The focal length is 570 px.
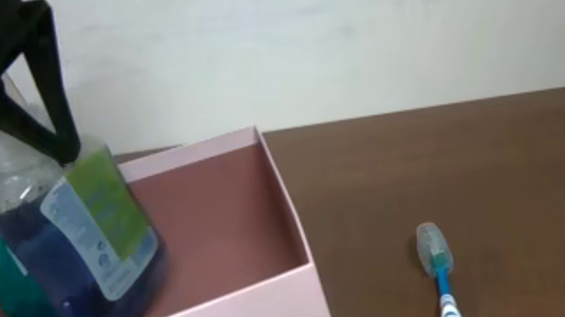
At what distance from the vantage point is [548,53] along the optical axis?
1.803ft

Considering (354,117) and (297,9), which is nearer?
(297,9)

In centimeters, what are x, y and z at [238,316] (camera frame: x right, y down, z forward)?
(-1.8, 7.0, 25.7)

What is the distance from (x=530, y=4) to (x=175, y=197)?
38.4 centimetres

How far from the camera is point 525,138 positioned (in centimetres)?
48.9

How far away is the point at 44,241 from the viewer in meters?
0.321

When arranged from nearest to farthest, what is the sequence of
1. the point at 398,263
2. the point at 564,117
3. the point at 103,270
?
1. the point at 103,270
2. the point at 398,263
3. the point at 564,117

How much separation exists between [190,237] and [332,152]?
200 millimetres

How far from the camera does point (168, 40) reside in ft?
2.086

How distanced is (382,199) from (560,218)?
0.478ft

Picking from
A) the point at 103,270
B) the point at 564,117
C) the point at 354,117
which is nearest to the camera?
the point at 103,270

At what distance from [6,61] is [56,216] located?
87 millimetres

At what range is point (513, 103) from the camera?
559 mm

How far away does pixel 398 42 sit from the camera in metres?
0.581

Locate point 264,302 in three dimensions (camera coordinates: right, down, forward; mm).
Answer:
(-7, 64, 255)

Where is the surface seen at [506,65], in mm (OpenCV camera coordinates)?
(235, -99, 566)

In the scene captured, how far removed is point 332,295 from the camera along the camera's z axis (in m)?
0.375

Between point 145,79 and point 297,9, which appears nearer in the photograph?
point 297,9

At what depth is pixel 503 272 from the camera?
344 mm

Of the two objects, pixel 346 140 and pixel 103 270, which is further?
pixel 346 140

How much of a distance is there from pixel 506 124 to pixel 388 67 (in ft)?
0.465

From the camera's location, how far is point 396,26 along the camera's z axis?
1.880 ft

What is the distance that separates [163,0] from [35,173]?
0.346m
